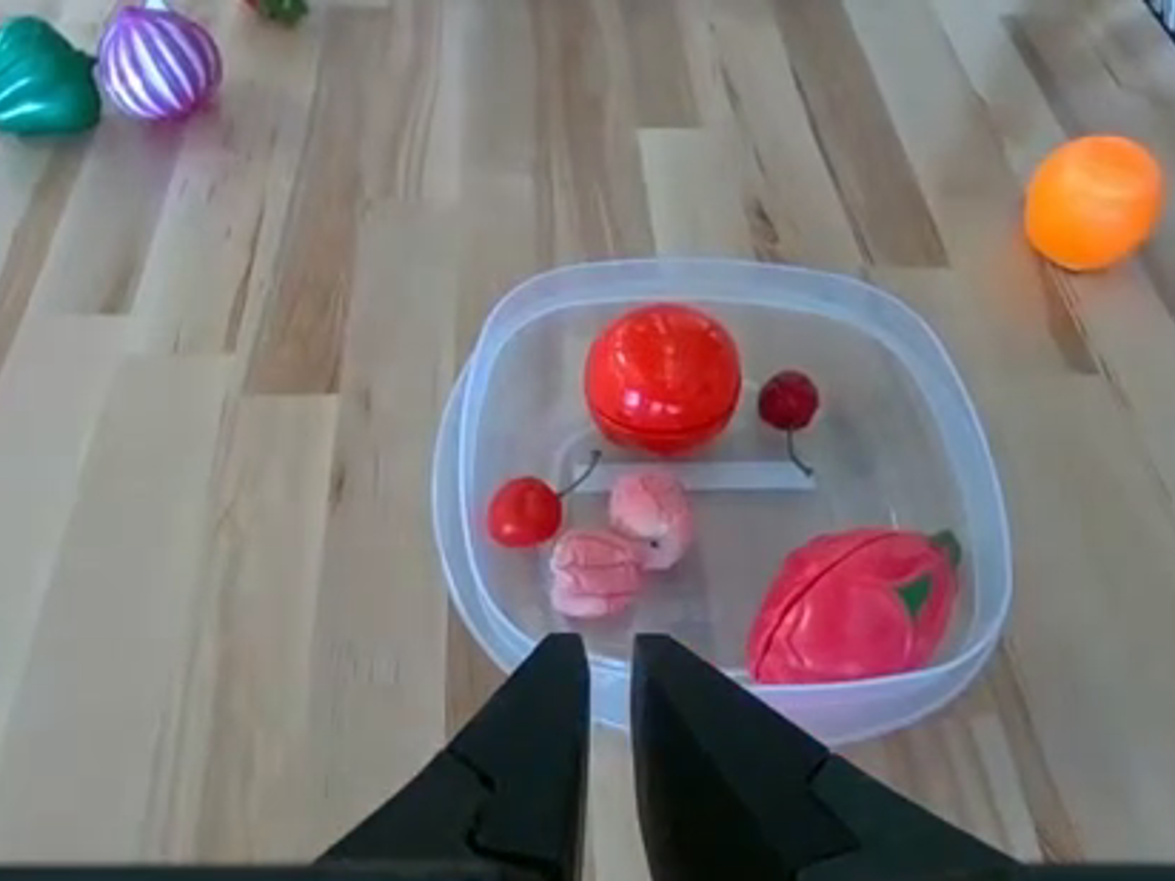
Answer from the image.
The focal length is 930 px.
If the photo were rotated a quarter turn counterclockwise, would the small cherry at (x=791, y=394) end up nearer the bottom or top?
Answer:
top
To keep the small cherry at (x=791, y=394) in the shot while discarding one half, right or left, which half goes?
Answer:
left
